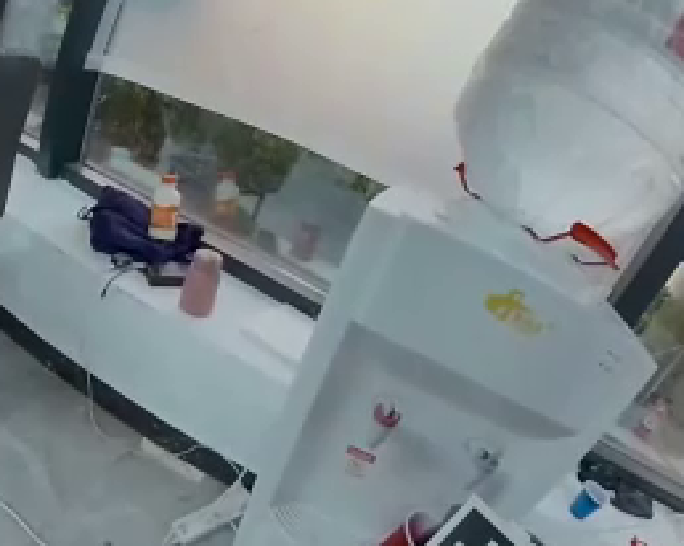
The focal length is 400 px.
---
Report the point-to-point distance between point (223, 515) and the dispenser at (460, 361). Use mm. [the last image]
about 784 mm
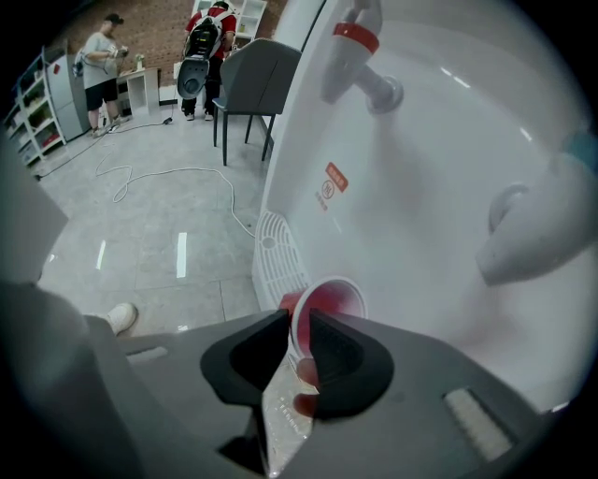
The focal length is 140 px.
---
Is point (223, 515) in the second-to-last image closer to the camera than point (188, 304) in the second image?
no
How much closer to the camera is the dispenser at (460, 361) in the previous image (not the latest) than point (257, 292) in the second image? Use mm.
212 mm
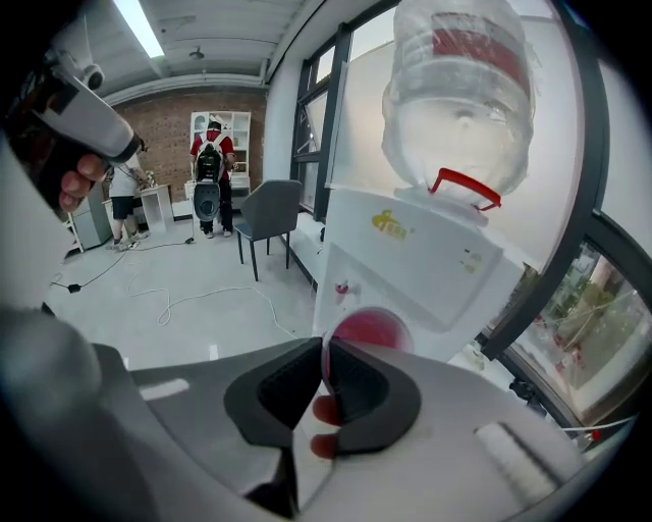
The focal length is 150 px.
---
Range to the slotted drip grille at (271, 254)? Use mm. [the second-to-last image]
about 197 mm
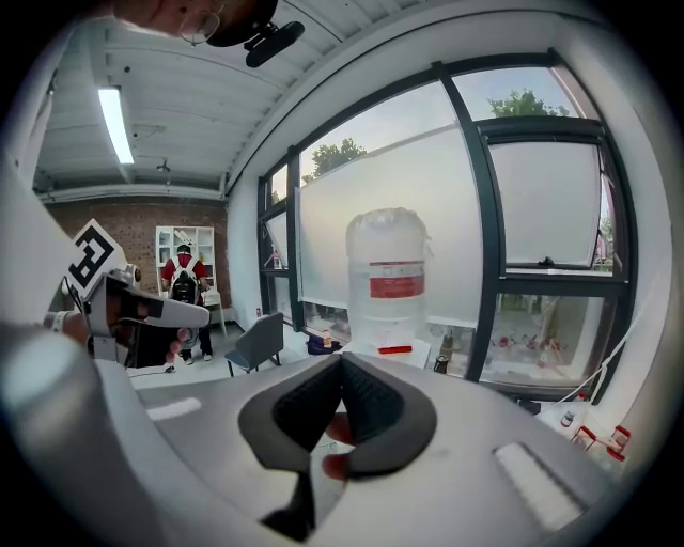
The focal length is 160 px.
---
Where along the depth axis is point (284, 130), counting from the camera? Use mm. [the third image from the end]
about 126 mm
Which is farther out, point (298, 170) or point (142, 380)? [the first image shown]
point (298, 170)
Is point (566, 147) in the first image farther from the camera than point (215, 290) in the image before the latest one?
no
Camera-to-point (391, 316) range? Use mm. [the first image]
about 321 mm
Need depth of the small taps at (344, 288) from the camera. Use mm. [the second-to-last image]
about 276 mm
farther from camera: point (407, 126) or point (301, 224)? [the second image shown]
point (301, 224)
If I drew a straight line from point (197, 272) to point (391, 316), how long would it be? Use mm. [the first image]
about 650 mm
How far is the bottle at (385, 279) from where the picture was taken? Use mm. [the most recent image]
about 417 mm
